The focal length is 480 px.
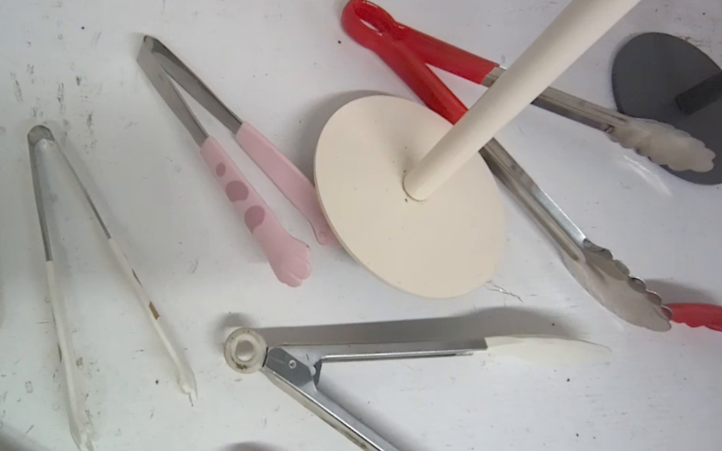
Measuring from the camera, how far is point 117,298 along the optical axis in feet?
0.82

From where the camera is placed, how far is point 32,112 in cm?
26.1

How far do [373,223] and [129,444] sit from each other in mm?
185

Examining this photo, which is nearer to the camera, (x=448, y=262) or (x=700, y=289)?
(x=448, y=262)

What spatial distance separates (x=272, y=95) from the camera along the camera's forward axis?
33.3 centimetres

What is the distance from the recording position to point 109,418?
23.2 cm

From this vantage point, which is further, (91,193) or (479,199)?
(479,199)

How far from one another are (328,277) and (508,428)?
14.6cm

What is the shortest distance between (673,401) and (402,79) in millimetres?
288

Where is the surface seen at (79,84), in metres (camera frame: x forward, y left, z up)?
(0.278, 0.181, 0.085)

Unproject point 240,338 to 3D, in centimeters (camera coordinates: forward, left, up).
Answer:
(26.0, 6.9, -6.0)

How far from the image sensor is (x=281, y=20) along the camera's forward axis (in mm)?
355

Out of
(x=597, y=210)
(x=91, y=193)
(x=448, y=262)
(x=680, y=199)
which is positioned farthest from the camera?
(x=680, y=199)

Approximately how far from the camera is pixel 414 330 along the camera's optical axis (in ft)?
1.06

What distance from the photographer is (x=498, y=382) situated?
1.100 ft

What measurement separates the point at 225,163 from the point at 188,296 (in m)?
0.08

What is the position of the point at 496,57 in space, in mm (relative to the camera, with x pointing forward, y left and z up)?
(428, -104, 128)

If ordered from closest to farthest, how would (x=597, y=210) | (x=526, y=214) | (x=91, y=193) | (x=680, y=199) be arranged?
(x=91, y=193), (x=526, y=214), (x=597, y=210), (x=680, y=199)

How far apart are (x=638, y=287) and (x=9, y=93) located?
44.9 cm

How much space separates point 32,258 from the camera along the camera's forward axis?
0.24m

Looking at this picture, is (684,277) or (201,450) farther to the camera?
(684,277)

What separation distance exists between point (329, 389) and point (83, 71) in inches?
9.68

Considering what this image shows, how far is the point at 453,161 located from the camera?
275 millimetres
